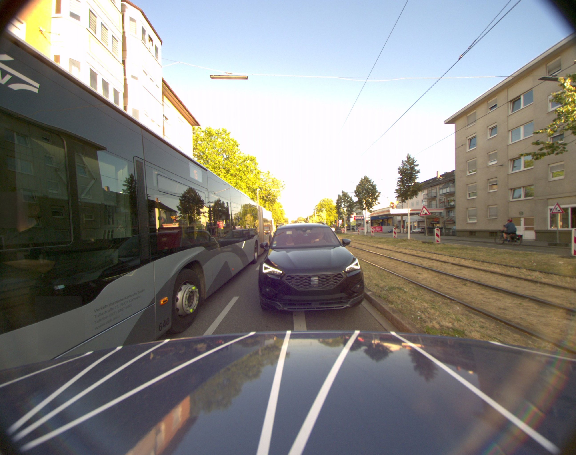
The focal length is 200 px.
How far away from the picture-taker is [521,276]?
606 cm

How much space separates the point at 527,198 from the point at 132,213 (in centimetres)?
2720

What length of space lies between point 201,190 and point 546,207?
83.4ft

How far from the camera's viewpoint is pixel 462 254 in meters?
10.8

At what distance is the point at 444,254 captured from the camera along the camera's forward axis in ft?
35.3

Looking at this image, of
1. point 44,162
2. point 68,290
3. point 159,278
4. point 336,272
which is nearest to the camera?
point 44,162

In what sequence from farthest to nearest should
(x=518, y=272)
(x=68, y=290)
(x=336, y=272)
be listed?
(x=518, y=272), (x=336, y=272), (x=68, y=290)

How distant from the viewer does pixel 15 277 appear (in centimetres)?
148

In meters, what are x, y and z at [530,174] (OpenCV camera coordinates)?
(20.55, -4.65, 17.22)

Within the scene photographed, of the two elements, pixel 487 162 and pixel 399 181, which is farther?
pixel 487 162

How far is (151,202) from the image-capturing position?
97.7 inches

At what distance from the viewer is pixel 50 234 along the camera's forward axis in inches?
55.4

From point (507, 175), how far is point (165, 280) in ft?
92.1

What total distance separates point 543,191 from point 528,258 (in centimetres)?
1356

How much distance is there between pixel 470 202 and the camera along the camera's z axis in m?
22.8

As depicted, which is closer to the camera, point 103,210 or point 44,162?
point 44,162

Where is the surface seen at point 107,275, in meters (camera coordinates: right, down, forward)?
(-1.61, 0.41, 1.79)

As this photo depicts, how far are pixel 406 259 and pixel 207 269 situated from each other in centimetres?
927

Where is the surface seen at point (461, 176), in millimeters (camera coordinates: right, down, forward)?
(20354, -6343, 23902)

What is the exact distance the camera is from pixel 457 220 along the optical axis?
2457 centimetres

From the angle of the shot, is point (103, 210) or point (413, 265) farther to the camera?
point (413, 265)

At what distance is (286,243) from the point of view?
14.6 feet

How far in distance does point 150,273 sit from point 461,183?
3138 centimetres
